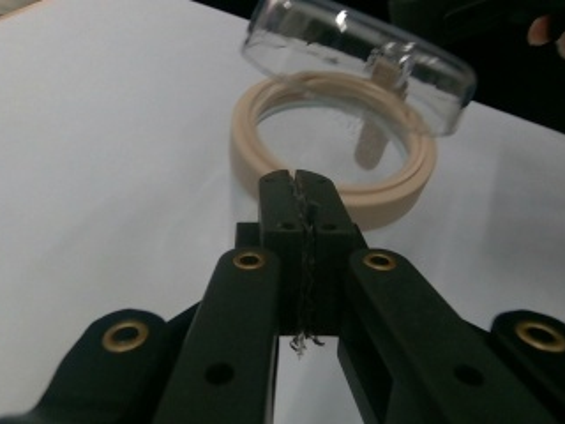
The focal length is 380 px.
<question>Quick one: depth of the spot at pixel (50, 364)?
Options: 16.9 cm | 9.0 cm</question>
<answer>16.9 cm</answer>
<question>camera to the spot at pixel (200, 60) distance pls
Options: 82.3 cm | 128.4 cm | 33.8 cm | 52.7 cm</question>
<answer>33.8 cm</answer>
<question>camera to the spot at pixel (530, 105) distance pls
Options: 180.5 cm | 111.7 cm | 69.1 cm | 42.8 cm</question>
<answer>111.7 cm</answer>
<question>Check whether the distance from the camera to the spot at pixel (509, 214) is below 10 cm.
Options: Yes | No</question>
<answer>No</answer>
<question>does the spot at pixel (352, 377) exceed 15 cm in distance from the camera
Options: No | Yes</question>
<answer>No</answer>
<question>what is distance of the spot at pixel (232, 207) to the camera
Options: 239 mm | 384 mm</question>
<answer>239 mm</answer>
